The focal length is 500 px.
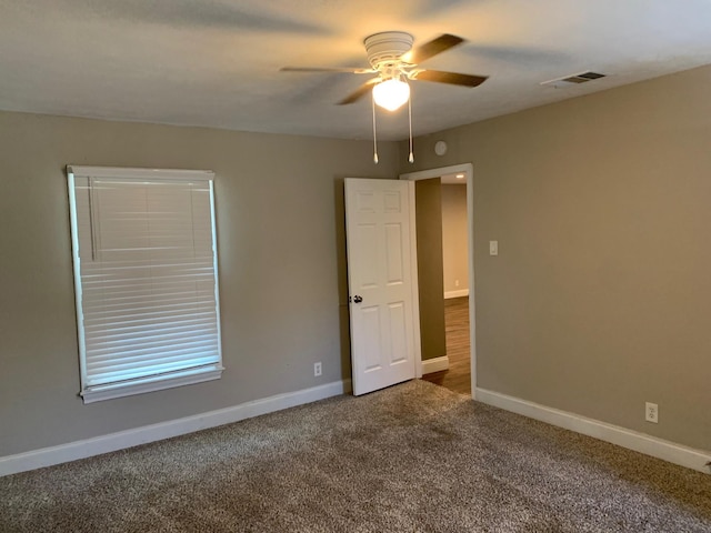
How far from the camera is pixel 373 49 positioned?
218 centimetres

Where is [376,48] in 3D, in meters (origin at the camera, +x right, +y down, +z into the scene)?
(0.09, -0.96, 2.17)

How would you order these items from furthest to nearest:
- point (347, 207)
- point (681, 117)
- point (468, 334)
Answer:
point (468, 334) → point (347, 207) → point (681, 117)

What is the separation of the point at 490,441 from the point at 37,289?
10.7 feet

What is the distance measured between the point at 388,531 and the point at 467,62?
242cm

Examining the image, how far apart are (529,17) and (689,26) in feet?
2.54

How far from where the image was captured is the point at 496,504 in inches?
105

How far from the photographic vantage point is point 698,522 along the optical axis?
2469 mm

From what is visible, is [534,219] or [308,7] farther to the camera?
[534,219]

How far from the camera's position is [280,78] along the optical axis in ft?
9.00

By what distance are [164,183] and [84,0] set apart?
2.03m

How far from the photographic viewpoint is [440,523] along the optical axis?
2523 millimetres

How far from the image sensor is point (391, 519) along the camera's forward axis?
257 centimetres

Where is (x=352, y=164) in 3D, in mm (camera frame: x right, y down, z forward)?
(-26, -959, 4684)

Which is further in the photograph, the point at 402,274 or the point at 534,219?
the point at 402,274

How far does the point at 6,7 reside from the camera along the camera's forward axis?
179 centimetres

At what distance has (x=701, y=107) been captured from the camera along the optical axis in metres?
2.82

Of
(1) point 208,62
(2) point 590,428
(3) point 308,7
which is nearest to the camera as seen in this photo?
(3) point 308,7

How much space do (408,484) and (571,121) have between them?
2.64 meters

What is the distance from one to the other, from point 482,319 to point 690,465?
1.73 meters

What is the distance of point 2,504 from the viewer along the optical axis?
113 inches

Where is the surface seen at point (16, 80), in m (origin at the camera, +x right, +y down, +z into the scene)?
(-1.78, -0.98, 2.61)

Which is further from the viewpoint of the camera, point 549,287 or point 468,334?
point 468,334
